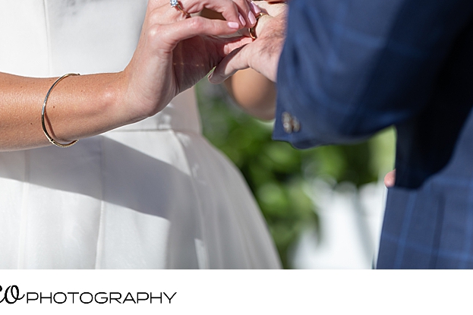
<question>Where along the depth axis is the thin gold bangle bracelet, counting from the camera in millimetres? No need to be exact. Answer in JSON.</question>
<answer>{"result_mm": 1043}</answer>
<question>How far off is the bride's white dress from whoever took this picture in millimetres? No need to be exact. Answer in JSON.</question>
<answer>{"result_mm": 1135}</answer>
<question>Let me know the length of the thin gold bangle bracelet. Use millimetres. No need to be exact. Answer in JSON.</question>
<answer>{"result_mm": 69}</answer>
